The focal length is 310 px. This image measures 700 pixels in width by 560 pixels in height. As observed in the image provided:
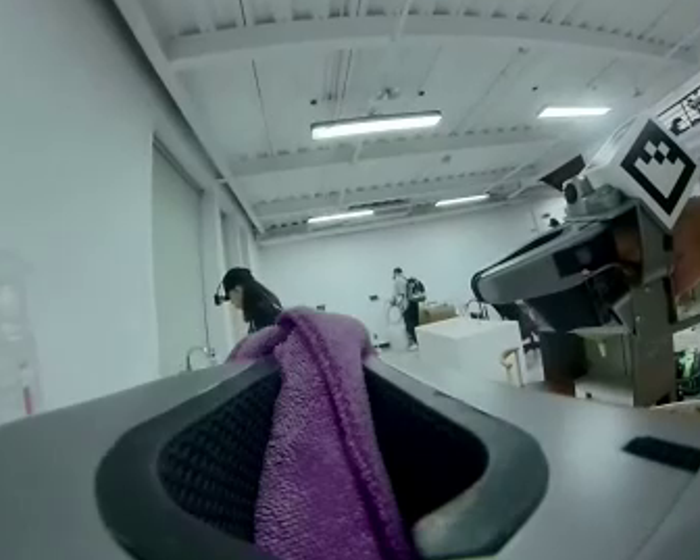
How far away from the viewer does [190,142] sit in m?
2.215

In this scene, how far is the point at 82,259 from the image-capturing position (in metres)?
0.943

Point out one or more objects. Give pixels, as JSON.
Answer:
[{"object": "purple cloth", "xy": [323, 486]}]

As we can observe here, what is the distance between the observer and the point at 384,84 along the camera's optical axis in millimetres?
2217

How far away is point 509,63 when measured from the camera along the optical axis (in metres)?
2.146

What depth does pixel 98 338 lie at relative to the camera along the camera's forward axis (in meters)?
1.016

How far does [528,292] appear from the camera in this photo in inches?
8.12

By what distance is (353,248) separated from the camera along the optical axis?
14.073 ft

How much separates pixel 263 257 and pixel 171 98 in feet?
8.122

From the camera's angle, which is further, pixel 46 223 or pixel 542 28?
pixel 542 28

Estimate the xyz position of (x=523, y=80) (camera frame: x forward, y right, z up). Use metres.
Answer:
(2.406, 1.712, 1.776)

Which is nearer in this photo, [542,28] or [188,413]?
[188,413]

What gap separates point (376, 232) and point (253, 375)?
4295 millimetres

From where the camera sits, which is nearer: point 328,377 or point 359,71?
point 328,377

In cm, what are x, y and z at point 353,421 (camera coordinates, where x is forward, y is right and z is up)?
(9.6, 0.1, -4.3)

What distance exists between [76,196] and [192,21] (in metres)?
1.244

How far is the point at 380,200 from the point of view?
4066 millimetres

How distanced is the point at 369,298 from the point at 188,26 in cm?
370.1
